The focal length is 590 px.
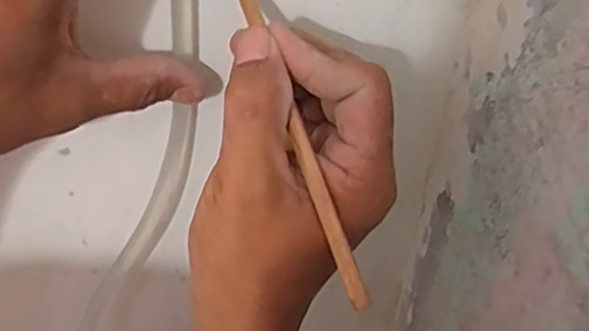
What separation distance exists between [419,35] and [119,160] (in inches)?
6.58

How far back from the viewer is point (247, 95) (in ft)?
0.72

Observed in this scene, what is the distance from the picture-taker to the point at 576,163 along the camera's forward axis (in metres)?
0.25

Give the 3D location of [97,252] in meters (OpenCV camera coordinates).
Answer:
(-0.115, 0.050, 0.349)

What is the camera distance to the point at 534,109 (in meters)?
0.27

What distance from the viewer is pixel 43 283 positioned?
0.36 m

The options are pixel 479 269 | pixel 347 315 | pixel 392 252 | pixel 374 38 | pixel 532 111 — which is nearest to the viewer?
pixel 532 111

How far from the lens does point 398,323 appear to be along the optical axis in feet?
1.57

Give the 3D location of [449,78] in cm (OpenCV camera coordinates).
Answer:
(8.6, -4.8, 32.9)

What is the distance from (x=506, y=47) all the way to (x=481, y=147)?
0.06 m

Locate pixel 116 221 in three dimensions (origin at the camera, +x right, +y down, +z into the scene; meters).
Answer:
(-0.100, 0.031, 0.336)

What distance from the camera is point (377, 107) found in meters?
0.23

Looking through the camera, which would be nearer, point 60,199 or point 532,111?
point 532,111

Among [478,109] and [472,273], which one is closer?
[478,109]

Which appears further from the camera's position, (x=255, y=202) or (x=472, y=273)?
(x=472, y=273)

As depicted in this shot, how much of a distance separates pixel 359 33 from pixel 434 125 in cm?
8.6

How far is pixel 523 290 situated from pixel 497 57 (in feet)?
0.39

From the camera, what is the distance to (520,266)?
0.982 feet

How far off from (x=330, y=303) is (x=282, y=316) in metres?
0.21

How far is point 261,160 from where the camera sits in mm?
223

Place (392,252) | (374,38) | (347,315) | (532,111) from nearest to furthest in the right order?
(532,111) → (374,38) → (392,252) → (347,315)

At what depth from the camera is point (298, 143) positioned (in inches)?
9.17

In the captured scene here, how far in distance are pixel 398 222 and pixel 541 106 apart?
0.16 meters
